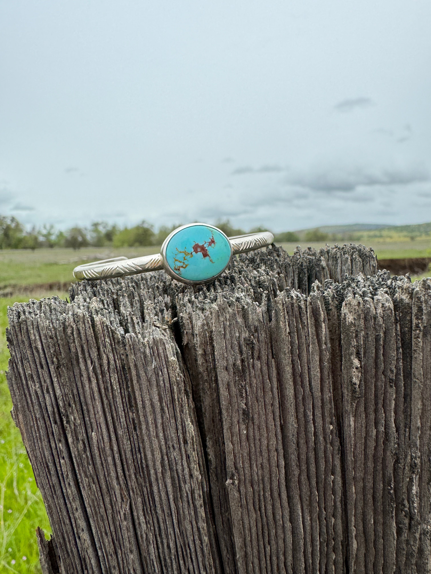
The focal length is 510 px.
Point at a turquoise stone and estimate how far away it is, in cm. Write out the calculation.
Pixel: (198, 253)
Endpoints: (165, 256), (230, 249)
Span in the image = sqrt((230 - 165)^2 + (256 - 249)^2) = 65 px
Actual span: about 1.8 cm
Distance from the camera = focal length * actual span / span in the image = 510 * 1.8 / 65 = 14.1 cm
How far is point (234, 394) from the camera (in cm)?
11.4
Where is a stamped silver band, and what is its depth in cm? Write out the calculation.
Pixel: (159, 262)
Endpoints: (73, 275), (272, 237)
Span in the image = sqrt((272 - 73)^2 + (275 - 237)^2) = 203 px
Actual span: about 6.2 cm
Distance from the camera = focal length * actual span / span in the image = 510 * 6.2 / 203 = 15.6 cm
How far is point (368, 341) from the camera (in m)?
0.109
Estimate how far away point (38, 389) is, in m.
0.123
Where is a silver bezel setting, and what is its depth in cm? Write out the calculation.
Pixel: (173, 272)
Endpoints: (163, 264), (231, 243)
Span in the image = sqrt((231 - 163)^2 + (264 - 243)^2) = 71 px
Actual span: about 2.0 cm
Distance from the camera = focal length * actual span / span in the image = 510 * 2.0 / 71 = 14.4 cm
